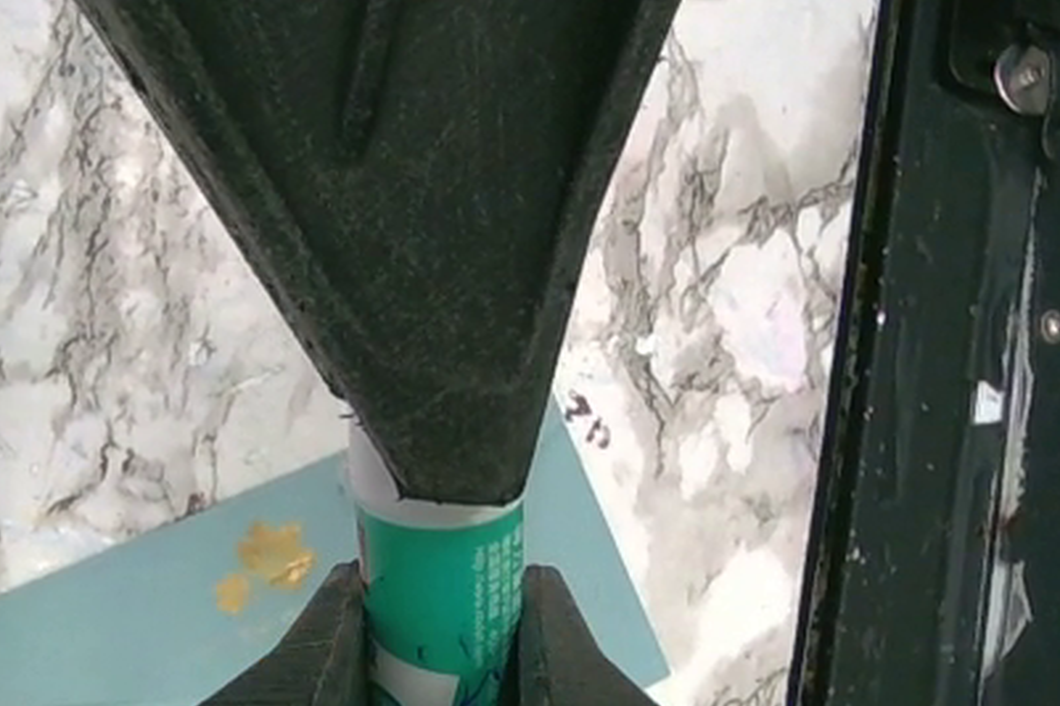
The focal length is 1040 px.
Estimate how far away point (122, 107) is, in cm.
31.3
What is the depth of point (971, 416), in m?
0.390
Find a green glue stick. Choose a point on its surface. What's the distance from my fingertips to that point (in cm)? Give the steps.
Where the fingertips would meet: at (453, 591), depth ≈ 14.9 cm
Green glue stick: at (442, 564), depth ≈ 11.2 cm
Ahead = object depth - fingertip depth = 11.2 - 14.9 = -3.7 cm
Right of the fingertips ≈ 0.0 cm
Down from the fingertips ≈ -0.8 cm
Total distance = sqrt(ahead^2 + right^2 + down^2) = sqrt((-3.7)^2 + 0.0^2 + (-0.8)^2) = 3.8 cm
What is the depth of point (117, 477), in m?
0.304
